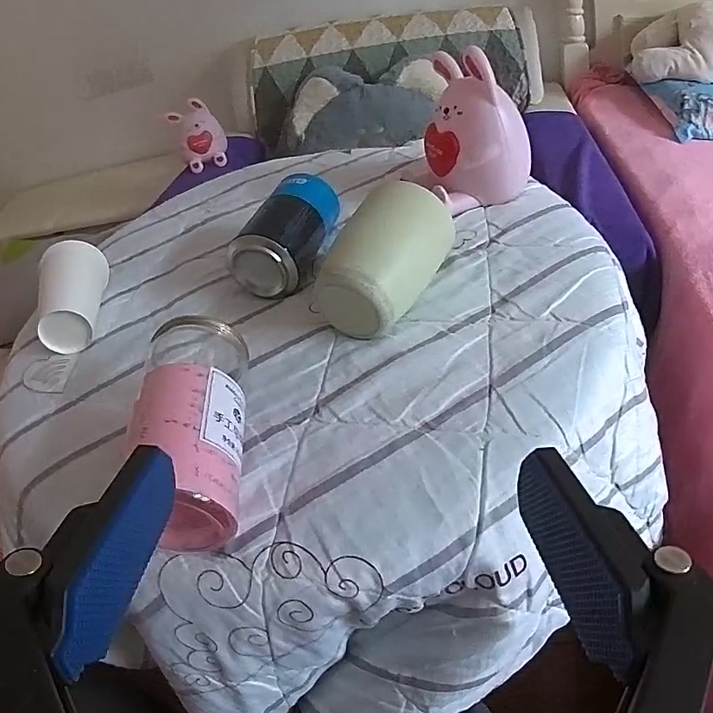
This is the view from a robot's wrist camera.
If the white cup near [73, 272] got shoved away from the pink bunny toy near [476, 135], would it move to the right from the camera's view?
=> no
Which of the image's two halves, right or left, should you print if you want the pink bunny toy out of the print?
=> left
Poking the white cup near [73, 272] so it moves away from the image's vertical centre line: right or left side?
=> right
